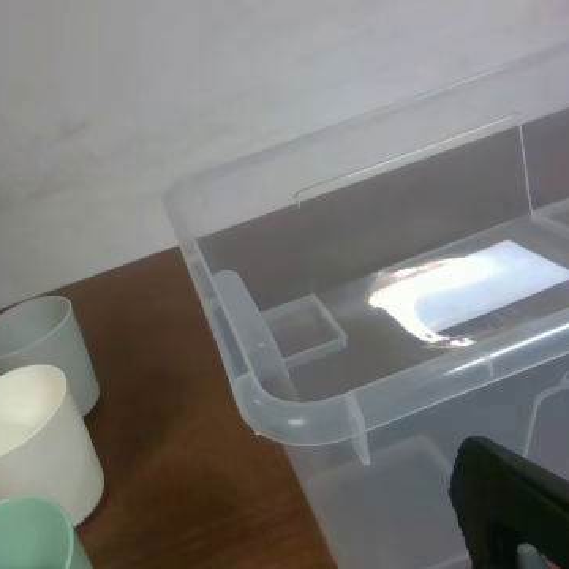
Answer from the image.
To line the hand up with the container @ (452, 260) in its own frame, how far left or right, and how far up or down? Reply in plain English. In the gripper frame, pointing the fingers straight at the container @ (452, 260) calls for a shift of 0.200 m to the right and 0.097 m down.
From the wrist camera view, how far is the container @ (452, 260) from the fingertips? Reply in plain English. From the fingertips, the distance to the container @ (452, 260) comes to 0.393 m.
